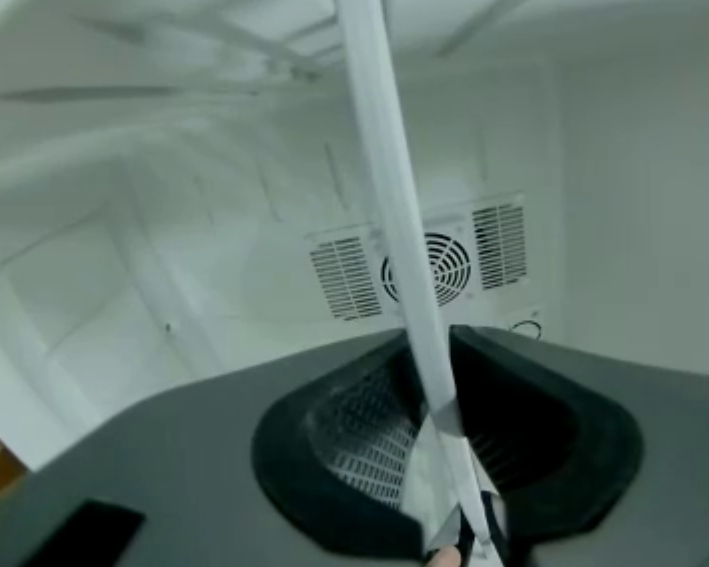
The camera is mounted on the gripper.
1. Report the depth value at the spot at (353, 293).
About 0.301 m
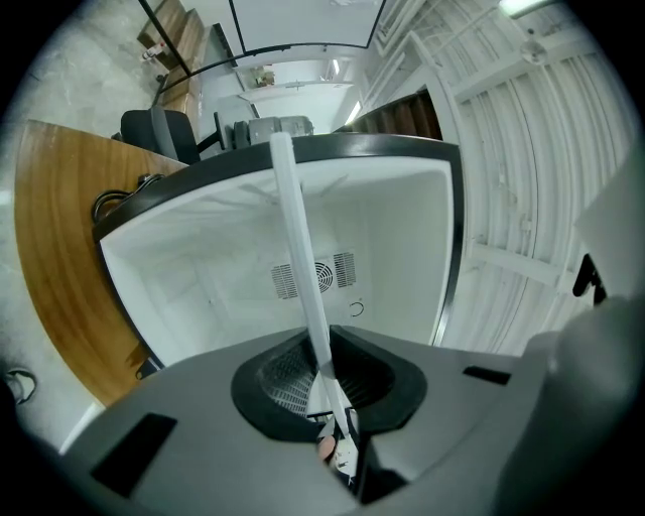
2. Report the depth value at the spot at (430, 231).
About 0.161 m
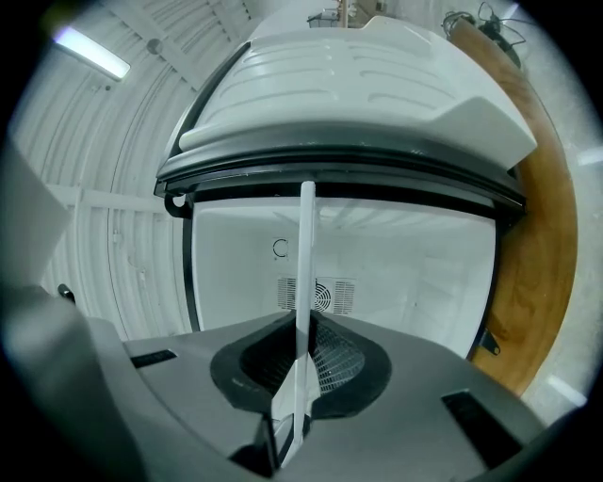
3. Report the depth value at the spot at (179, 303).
About 1.278 m
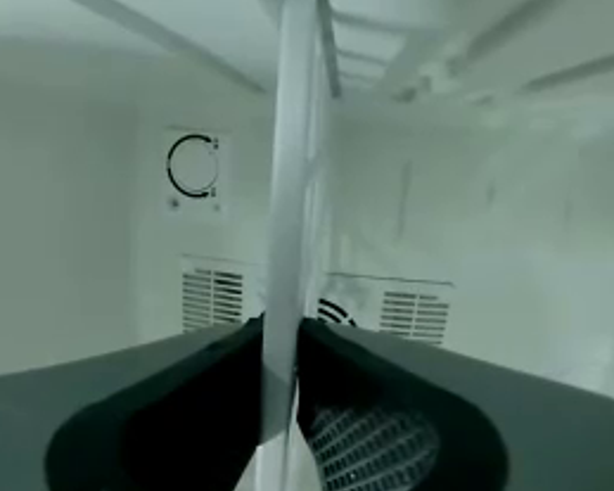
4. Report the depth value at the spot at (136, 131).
About 0.238 m
